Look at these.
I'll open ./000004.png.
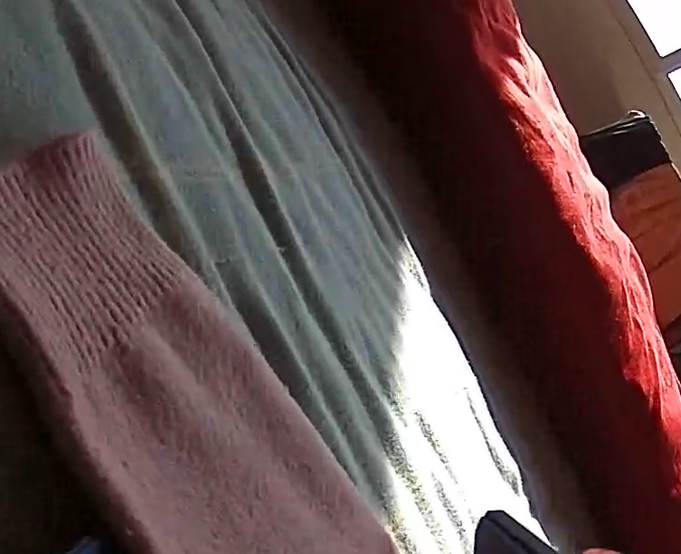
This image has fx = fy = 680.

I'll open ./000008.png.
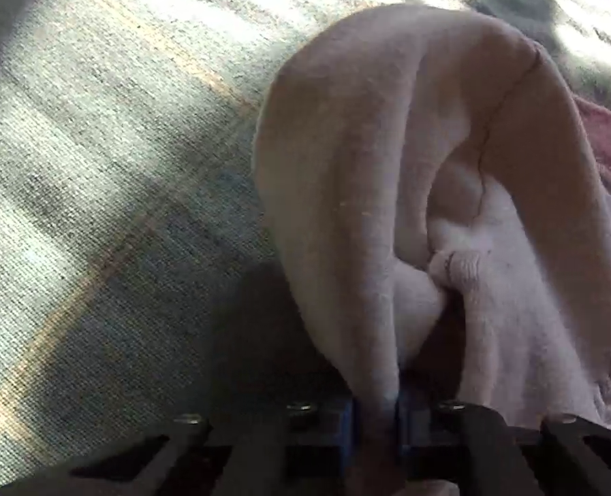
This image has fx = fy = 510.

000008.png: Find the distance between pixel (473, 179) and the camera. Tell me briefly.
It's 16.9 cm away.

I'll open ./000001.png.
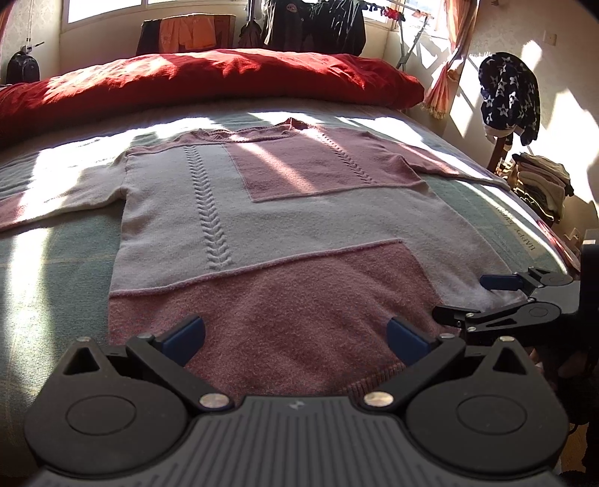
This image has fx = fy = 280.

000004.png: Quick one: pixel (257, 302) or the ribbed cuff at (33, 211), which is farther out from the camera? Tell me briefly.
It's pixel (257, 302).

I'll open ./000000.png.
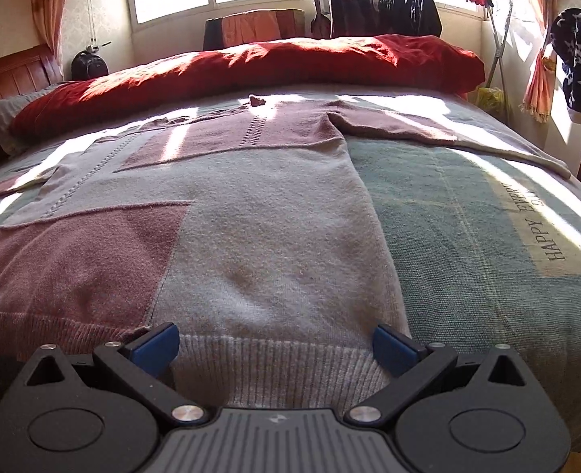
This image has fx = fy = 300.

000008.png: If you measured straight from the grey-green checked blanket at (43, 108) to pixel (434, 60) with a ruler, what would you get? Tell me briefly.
Around 14.5 cm.

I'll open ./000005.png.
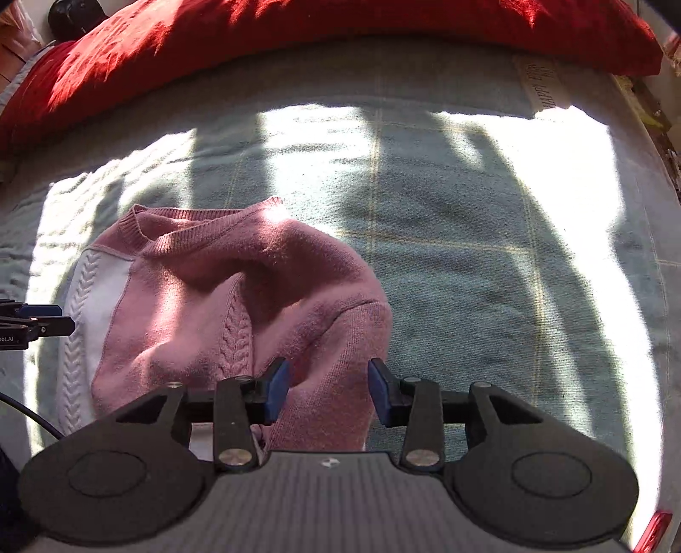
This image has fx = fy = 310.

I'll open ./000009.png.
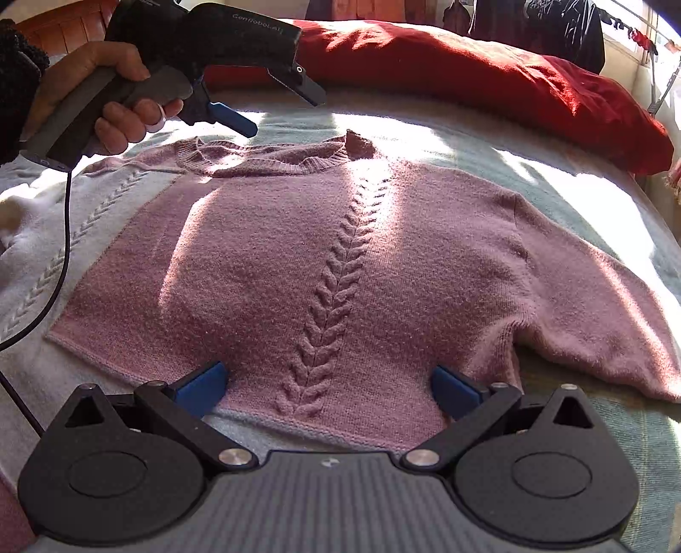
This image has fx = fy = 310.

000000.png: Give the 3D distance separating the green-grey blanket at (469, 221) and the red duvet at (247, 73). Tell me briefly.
approx 73.7 cm

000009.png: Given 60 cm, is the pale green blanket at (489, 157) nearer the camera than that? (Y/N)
Y

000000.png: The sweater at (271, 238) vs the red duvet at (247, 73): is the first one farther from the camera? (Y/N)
N

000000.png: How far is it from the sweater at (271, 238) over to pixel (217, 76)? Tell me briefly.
It comes to 73.7 cm.

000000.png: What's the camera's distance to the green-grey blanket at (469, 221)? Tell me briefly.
About 21.2 cm.

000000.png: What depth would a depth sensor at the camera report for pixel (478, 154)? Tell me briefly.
Close to 32.8 cm.

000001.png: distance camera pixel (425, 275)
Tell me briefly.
26.9 cm.

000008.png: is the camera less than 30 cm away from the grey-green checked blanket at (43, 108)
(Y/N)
Y

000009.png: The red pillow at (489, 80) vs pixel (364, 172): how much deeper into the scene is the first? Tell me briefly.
I'd say 15.3 cm.

